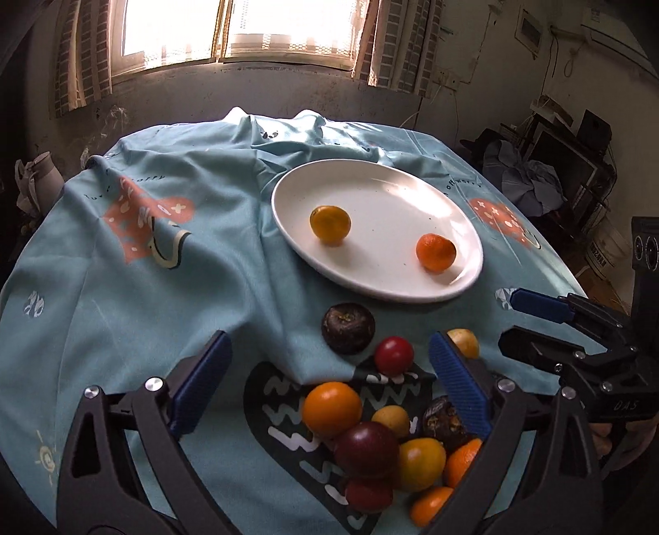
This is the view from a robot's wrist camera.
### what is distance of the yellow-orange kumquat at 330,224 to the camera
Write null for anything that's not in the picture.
9.5 inches

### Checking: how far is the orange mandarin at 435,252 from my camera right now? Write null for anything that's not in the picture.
9.5 inches

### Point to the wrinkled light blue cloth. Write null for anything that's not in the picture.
164,268

